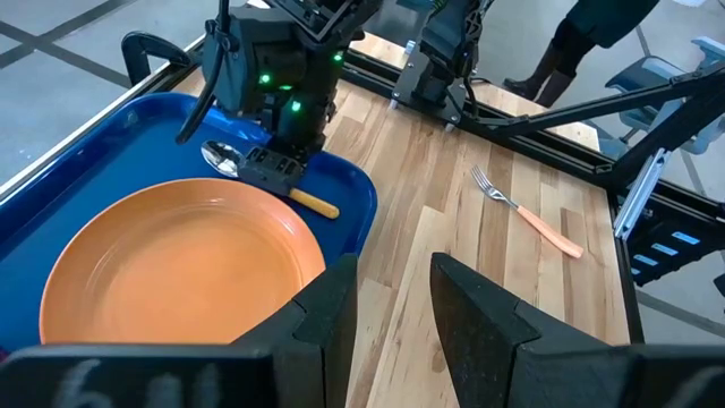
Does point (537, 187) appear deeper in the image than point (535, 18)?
No
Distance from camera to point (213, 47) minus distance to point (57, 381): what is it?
10.3 inches
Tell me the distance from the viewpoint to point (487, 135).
25.9 inches
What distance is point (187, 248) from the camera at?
15.8 inches
